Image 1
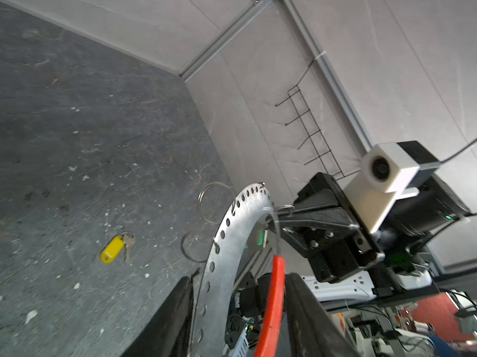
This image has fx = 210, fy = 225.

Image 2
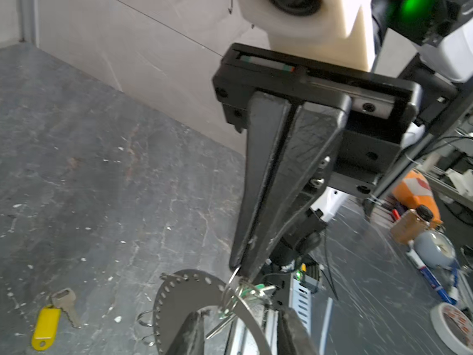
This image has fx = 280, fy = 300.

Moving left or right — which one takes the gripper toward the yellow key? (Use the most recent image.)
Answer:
Left
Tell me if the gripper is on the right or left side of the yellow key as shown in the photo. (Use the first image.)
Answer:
Right
